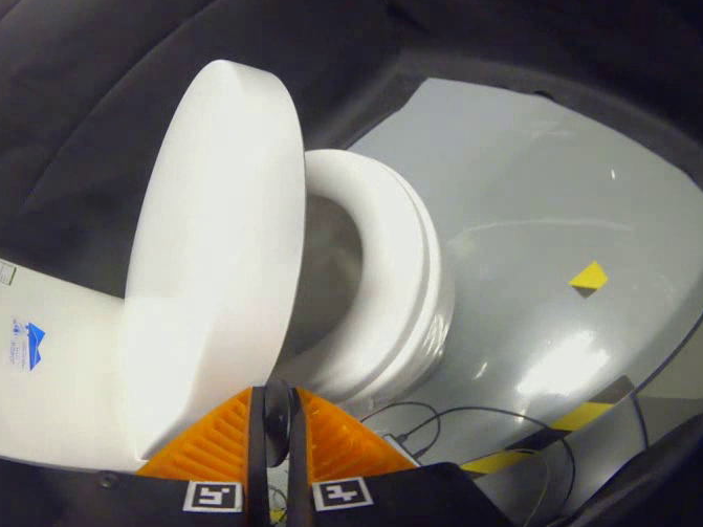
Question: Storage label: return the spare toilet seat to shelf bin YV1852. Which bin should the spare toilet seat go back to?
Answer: YV1852

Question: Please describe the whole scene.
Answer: A white toilet with its lid raised stands on a shiny grey floor, with black fabric around it. Orange gripper fingers with black-and-white marker tags reach in from the bottom edge. Cables and some yellow and black tape lie on the floor at the lower right.

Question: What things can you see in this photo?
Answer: Toilet with seat and lid, gripper fingers, marker tags, cables, grey floor, black fabric, yellow and black tape

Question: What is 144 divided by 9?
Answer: 16

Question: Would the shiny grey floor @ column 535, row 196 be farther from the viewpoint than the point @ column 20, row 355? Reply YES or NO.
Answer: YES

